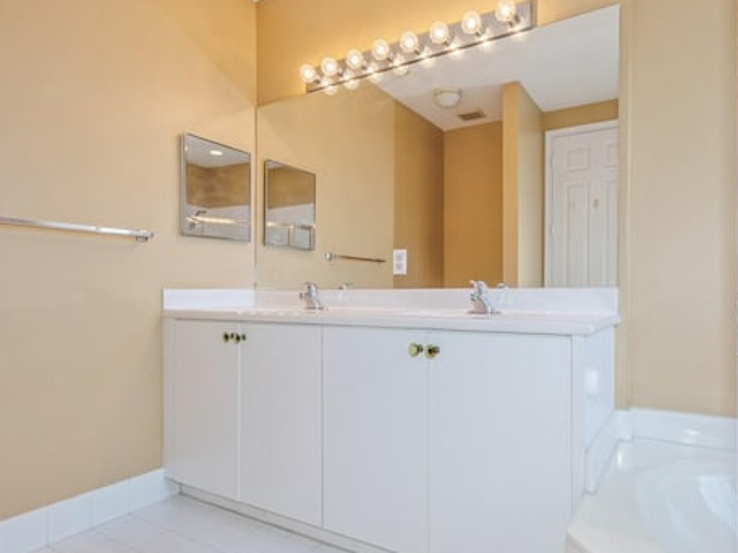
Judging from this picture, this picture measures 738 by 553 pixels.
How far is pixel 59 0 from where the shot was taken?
1.81 metres

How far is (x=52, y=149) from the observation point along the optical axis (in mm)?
1808

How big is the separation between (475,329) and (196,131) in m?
1.66

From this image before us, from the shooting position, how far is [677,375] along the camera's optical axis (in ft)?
4.77

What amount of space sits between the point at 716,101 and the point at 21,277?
238cm

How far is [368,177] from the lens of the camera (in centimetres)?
216

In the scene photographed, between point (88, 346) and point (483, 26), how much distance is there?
1.95m

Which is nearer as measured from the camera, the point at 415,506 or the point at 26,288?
the point at 415,506

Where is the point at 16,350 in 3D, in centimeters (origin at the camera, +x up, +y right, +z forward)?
(-25, -118, 174)

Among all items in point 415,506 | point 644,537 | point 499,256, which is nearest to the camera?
point 644,537

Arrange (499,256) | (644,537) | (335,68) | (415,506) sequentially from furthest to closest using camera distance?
(335,68) > (499,256) > (415,506) > (644,537)

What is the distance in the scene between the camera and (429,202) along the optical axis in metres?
1.93

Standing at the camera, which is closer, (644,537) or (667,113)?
(644,537)

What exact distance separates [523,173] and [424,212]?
447 millimetres

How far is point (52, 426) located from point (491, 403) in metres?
1.58

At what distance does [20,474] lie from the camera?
176cm

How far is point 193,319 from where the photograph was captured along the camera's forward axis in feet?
6.72

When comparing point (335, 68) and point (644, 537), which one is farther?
point (335, 68)

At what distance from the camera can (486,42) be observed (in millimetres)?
1761

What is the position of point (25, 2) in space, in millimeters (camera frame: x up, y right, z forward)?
(954, -1178, 1736)

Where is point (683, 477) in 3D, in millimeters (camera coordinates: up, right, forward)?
(-559, 875, 1226)

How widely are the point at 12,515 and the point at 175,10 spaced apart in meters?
2.06

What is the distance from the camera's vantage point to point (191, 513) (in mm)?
2011
